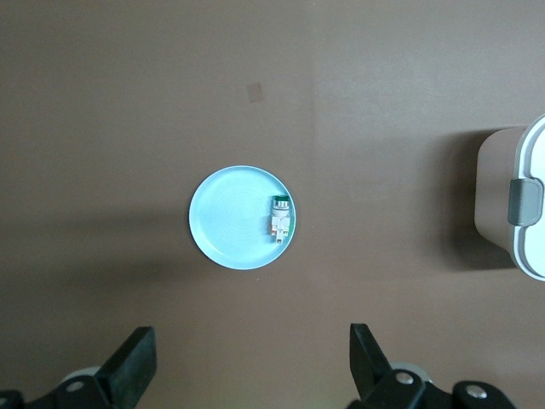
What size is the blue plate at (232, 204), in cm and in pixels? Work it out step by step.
Actual span ≈ 18.4 cm
Edges: (189, 217), (295, 217)
Apparent span = 295 - 189 = 106 px
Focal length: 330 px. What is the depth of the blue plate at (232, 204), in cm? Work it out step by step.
Distance = focal length × actual span / apparent span = 330 × 18.4 / 106 = 57.3 cm
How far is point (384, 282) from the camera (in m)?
0.616
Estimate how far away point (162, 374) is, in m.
0.642
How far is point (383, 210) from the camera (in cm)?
59.1
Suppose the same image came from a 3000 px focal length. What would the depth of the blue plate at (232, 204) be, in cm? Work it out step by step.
Distance = focal length × actual span / apparent span = 3000 × 18.4 / 106 = 520.8 cm
